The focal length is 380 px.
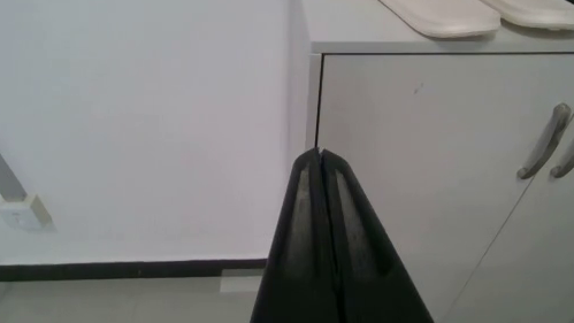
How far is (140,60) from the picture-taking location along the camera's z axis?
64.5 centimetres

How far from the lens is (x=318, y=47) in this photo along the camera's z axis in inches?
12.76

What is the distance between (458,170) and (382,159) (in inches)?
3.88

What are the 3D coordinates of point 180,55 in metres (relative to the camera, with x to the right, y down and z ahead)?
(-0.184, -0.180, 0.645)

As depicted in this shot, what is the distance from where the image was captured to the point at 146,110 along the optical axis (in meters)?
0.704

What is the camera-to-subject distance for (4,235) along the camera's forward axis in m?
0.891

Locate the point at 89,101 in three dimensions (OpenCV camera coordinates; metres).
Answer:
(-0.364, -0.109, 0.686)

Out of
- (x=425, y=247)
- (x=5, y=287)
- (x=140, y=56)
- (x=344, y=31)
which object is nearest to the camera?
(x=344, y=31)

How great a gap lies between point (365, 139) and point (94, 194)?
0.678 m

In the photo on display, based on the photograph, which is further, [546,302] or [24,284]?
[24,284]

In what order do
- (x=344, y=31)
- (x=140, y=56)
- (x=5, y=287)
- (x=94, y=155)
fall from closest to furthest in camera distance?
(x=344, y=31), (x=140, y=56), (x=94, y=155), (x=5, y=287)

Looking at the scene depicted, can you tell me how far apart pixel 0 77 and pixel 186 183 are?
14.91 inches

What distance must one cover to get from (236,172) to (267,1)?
35.6 centimetres

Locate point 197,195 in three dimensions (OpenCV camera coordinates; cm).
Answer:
(-20.6, 7.9, 84.4)

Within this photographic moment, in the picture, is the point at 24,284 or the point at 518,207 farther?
the point at 24,284

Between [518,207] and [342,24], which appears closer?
[342,24]

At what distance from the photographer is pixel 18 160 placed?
0.755 meters

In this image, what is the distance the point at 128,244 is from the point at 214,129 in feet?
1.413

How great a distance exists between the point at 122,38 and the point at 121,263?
0.613 m

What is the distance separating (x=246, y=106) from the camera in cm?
70.8

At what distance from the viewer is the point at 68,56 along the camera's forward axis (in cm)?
63.4

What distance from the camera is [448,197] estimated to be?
46.3 cm

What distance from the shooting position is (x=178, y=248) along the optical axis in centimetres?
96.4
